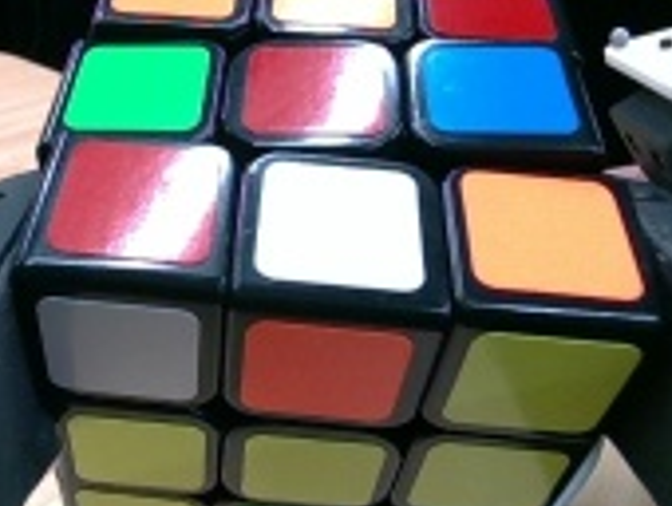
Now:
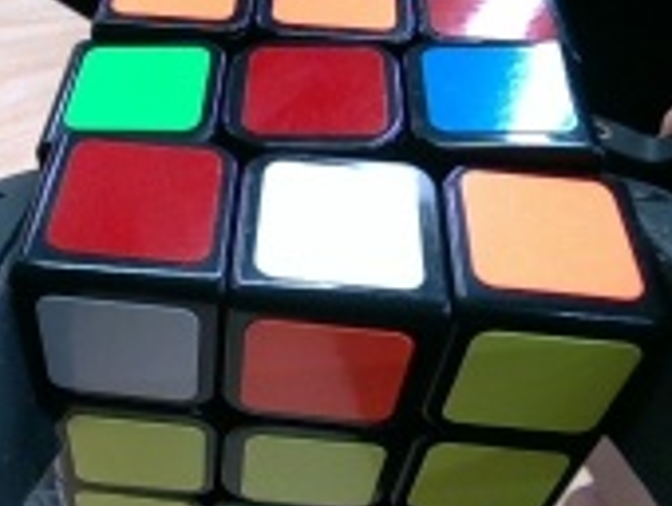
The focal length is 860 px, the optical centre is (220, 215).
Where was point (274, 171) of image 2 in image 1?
moved
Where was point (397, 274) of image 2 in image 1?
moved
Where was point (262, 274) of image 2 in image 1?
moved
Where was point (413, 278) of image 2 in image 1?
moved
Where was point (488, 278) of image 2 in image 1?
moved
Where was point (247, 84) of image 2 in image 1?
moved
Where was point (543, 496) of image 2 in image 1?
on the gripper
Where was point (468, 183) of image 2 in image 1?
moved
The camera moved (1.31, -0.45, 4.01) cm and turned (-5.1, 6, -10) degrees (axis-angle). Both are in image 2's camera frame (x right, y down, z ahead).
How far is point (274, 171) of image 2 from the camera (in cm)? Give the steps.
Same point in image 1: it moved, so can't triangulate
Depth by eye ≈ 9.0 cm
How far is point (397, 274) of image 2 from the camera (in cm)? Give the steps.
Same point in image 1: it moved, so can't triangulate
Depth by eye ≈ 8.1 cm
